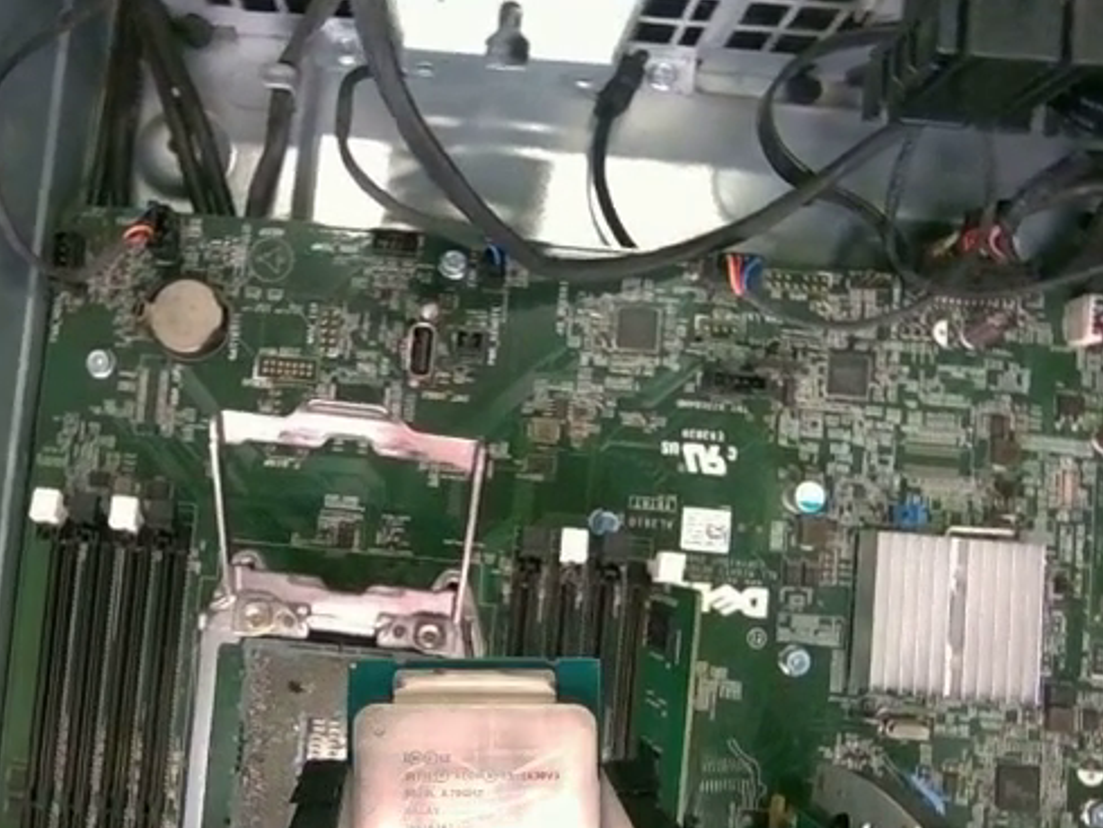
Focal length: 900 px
width of the silver heat sink @ 950,619?
A: 0.05 m B: 0.02 m C: 0.09 m D: 0.19 m

A

how far away is the cpu cover @ 343,513 from the camera in this shot
A: 0.05 m B: 0.11 m C: 0.24 m

C

How far off is the silver heat sink @ 950,619 from whoever took this picture?
A: 0.13 m B: 0.39 m C: 0.23 m D: 0.08 m

C

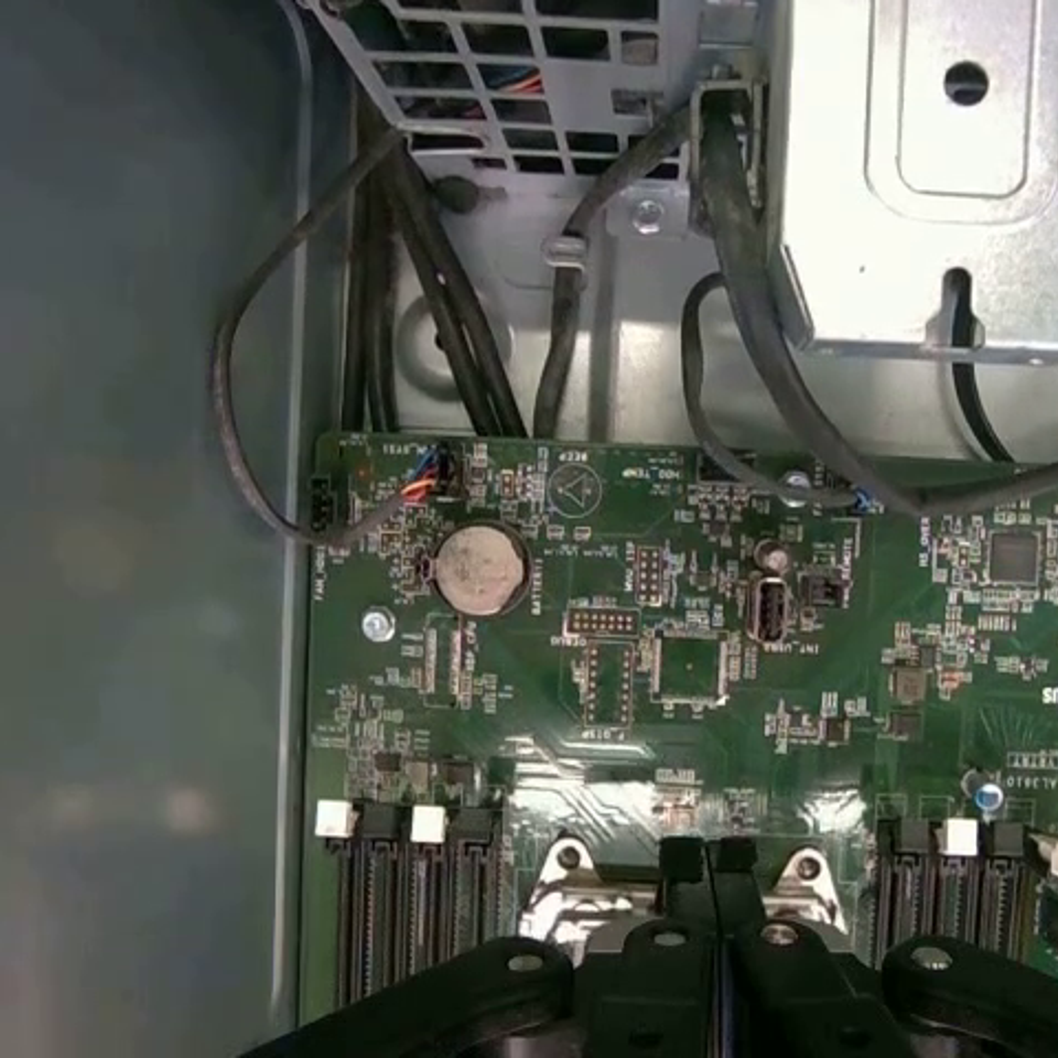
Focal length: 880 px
width of the coin battery @ 481,565 in m? No need to be exact.

0.02 m

how far away is the coin battery @ 481,565 from the camera in this shot
A: 0.10 m B: 0.20 m C: 0.37 m

B

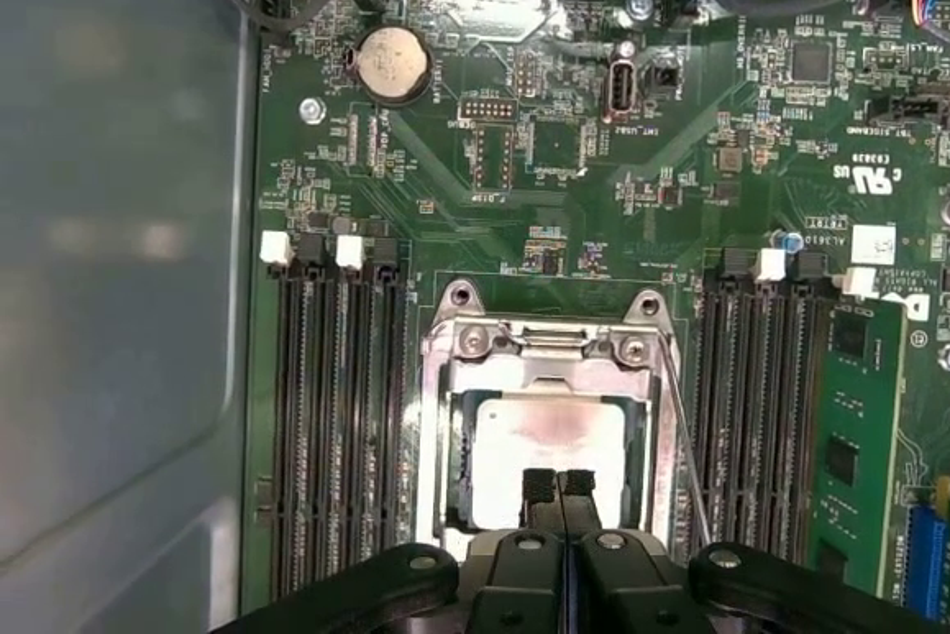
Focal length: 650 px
how far away is the green memory stick @ 854,452 from the camera in this shot
A: 0.29 m B: 0.17 m

B

